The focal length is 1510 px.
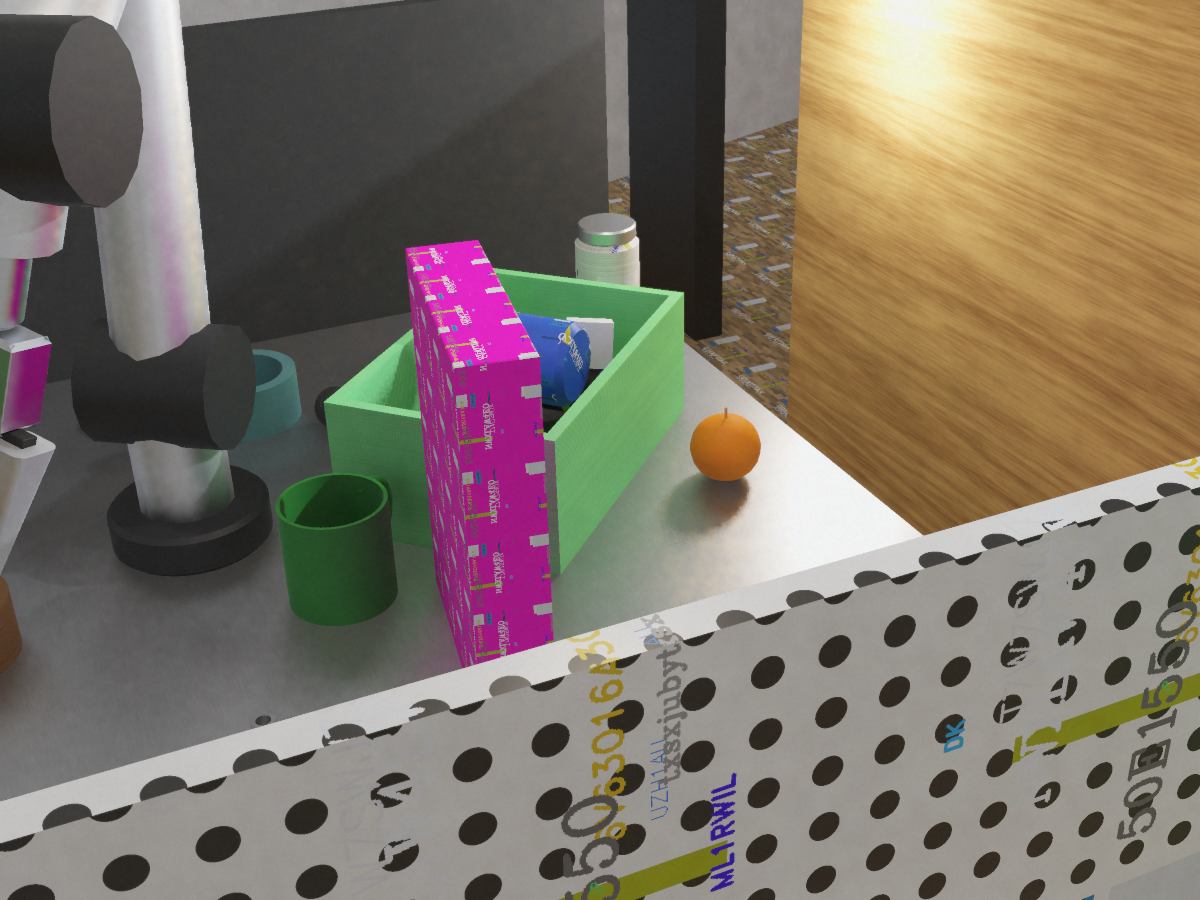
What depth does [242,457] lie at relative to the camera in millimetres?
1371

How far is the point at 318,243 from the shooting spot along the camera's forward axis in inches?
61.94

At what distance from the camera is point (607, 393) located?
48.18 inches

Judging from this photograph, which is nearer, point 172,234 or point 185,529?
point 172,234

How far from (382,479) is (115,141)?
42.6cm

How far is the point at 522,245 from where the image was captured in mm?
1674

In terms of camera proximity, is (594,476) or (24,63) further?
(594,476)

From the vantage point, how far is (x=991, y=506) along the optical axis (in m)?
1.594

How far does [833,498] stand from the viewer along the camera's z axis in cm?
128.1

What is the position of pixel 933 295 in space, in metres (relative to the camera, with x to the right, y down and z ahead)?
(0.356, -0.165, 1.606)

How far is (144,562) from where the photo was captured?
1195 millimetres

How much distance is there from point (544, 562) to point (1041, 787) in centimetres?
37.3

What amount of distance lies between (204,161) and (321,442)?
12.68 inches

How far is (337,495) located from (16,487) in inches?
13.35

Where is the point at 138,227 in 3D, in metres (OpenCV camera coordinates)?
(-0.338, -0.163, 1.103)

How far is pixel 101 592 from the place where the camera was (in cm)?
118.3

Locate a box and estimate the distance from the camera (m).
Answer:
(481, 453), 0.912 m
